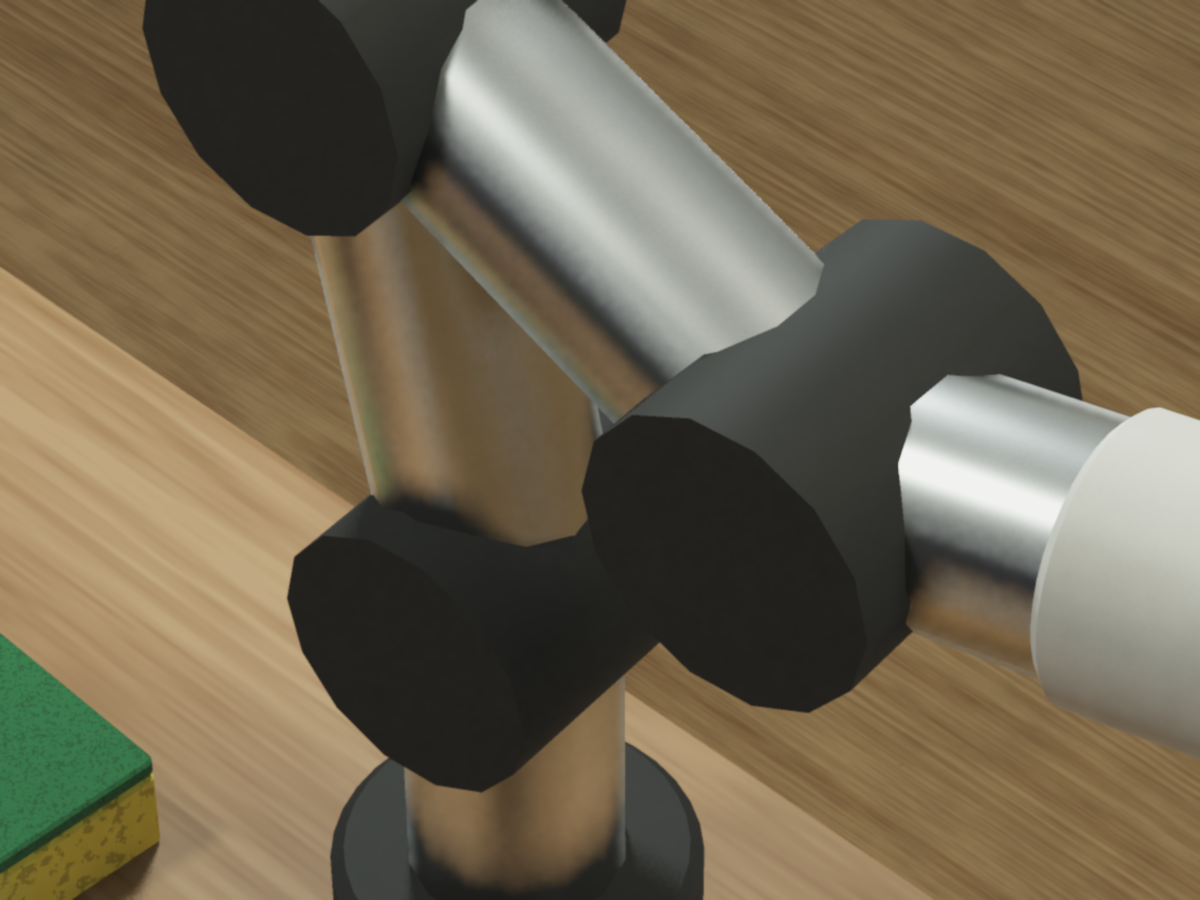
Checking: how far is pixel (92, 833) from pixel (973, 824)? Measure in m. 1.33 m.
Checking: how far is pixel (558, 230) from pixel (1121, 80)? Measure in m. 2.09 m.
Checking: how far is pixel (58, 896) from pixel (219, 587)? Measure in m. 0.14 m.
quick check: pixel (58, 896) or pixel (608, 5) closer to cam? Pixel (608, 5).
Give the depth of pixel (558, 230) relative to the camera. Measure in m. 0.98 m.
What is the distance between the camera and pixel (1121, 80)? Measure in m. 3.03 m.
